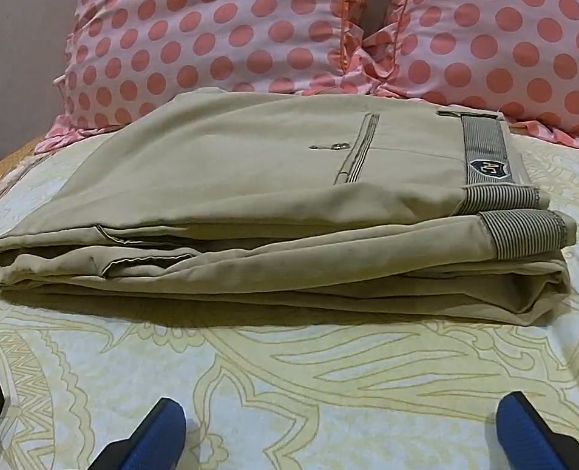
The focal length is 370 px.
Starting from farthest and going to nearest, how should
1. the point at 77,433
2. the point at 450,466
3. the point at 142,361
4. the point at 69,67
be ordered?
the point at 69,67, the point at 142,361, the point at 77,433, the point at 450,466

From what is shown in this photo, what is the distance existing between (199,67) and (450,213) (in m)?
0.376

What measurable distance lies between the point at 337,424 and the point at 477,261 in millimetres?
82

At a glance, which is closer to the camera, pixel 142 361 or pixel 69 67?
pixel 142 361

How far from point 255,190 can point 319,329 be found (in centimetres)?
7.8

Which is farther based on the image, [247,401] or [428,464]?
[247,401]

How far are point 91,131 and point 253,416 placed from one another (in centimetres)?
51.4

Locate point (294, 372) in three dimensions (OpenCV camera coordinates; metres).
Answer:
(0.001, 0.050, 0.132)

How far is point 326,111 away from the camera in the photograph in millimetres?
300

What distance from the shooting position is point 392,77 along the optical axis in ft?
1.349

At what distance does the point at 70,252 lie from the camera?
0.163m

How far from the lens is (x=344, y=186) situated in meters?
0.159

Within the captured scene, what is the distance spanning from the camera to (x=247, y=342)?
14.6cm

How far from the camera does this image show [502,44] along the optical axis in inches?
12.46

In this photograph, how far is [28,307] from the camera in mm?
180

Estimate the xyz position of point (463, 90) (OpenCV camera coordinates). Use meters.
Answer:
(0.181, -0.166, 0.360)

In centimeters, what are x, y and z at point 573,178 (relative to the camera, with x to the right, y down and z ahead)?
(23.5, -5.9, 25.1)

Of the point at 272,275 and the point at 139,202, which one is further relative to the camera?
the point at 139,202

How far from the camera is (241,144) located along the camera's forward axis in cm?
26.1

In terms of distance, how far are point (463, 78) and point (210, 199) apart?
12.56 inches

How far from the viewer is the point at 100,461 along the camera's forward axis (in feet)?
0.236

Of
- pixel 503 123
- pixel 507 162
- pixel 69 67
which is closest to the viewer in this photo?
pixel 507 162

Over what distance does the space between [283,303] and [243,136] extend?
157mm
